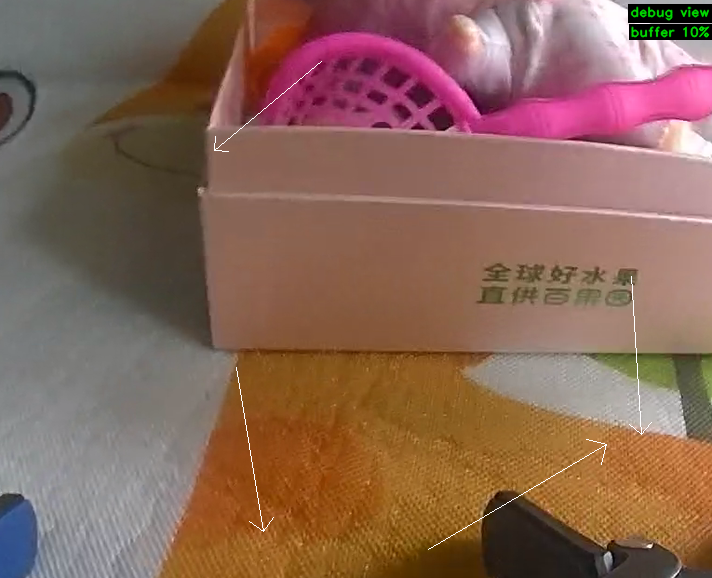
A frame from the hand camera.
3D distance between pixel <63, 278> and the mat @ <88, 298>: 0.02 metres
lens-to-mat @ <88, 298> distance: 0.22 metres
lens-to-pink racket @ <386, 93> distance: 0.19 metres
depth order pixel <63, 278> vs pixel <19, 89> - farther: Pixel <19, 89>
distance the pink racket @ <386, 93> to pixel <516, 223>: 0.05 metres
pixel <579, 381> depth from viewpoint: 0.20 metres
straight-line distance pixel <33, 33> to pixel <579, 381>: 0.41 metres
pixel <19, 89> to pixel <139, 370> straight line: 0.32 metres
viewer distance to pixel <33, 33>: 0.42 metres
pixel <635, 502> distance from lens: 0.17 metres
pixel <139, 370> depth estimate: 0.19 metres
